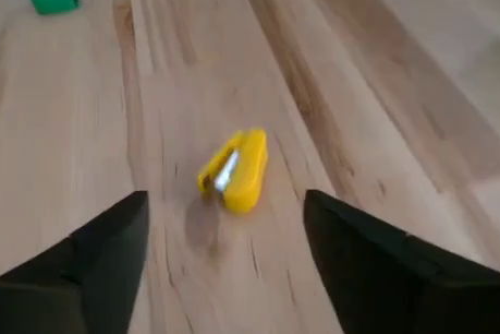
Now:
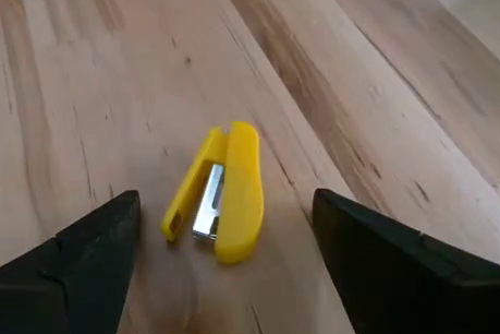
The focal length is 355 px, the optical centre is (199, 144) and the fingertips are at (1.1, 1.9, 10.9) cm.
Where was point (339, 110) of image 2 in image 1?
[334, 129]
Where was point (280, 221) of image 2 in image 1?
[277, 194]
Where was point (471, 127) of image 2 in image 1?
[432, 147]
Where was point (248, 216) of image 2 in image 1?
[248, 181]
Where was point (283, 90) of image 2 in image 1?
[297, 113]
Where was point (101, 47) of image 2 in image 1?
[180, 75]
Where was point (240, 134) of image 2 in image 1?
[254, 134]
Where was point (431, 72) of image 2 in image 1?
[412, 109]
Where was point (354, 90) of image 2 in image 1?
[348, 117]
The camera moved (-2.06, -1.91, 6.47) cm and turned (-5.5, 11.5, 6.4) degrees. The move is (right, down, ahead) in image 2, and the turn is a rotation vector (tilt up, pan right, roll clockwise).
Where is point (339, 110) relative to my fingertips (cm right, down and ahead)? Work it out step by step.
Match in image 1: (334, 129)
Lens distortion: small
Without the rotation = (334, 129) rotated by (5.5, -11.5, -6.4) degrees = (254, 86)
Parallax in x = 254 - 339 = -85 px
Pixels from centre = 254 - 199 = 55 px
Depth = (focal length · move right - pixels from centre · move ahead) / parallax = (355 · (-2.06) - 55 · 6.47) / (-85) = (-731.3 - 355.85) / (-85) = -1087.15 / (-85) = 12.8 cm
Right of the camera = (x - centre x) · depth / focal length = (339 - 199) · 12.8 / 355 = 5.0 cm
Down from the camera = (y - centre y) · depth / focal length = (110 - 144) · 12.8 / 355 = -1.2 cm
Offset = (right, down, depth) - fingertips = (5.0, -1.2, 12.8) - (1.1, 1.9, 10.9) = (3.9, -3.1, 1.9) cm
Between the fingers? no
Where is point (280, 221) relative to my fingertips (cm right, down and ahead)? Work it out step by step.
Match in image 1: (277, 194)
Lens distortion: small
Without the rotation = (277, 194) rotated by (5.5, -11.5, -6.4) degrees = (207, 154)
Parallax in x = 207 - 280 = -73 px
Pixels from centre = 207 - 199 = 8 px
Depth = (focal length · move right - pixels from centre · move ahead) / parallax = (355 · (-2.06) - 8 · 6.47) / (-73) = (-731.3 - 51.76) / (-73) = -783.06 / (-73) = 10.7 cm
Right of the camera = (x - centre x) · depth / focal length = (280 - 199) · 10.7 / 355 = 2.4 cm
Down from the camera = (y - centre y) · depth / focal length = (221 - 144) · 10.7 / 355 = 2.3 cm
Offset = (right, down, depth) - fingertips = (2.4, 2.3, 10.7) - (1.1, 1.9, 10.9) = (1.3, 0.4, -0.2) cm
Between the fingers? yes
